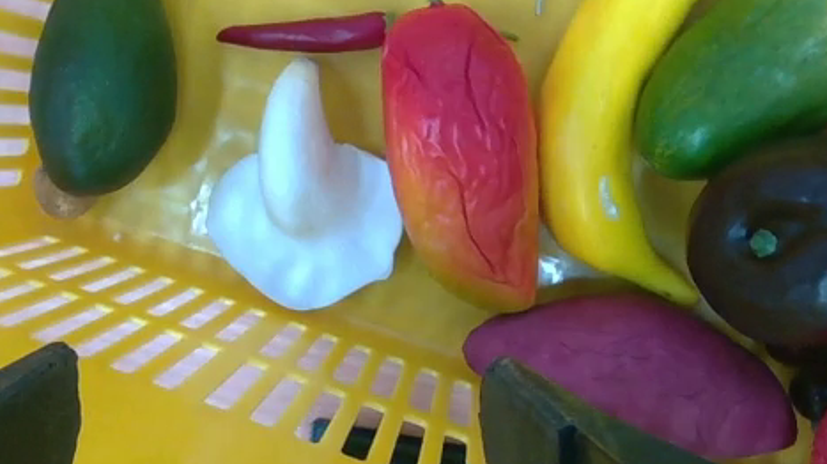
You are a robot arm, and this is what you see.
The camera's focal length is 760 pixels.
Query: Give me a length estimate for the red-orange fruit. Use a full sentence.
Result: The true length of the red-orange fruit, not its pixel size, is 3.7 inches.
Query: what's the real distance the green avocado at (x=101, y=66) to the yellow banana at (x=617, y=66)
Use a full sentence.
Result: The estimated distance from the yellow banana to the green avocado is 6.7 inches.
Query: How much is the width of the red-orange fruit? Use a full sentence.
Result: The breadth of the red-orange fruit is about 1.8 inches.
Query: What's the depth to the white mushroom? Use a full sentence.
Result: The distance between the camera and the white mushroom comes out to 10.3 inches.
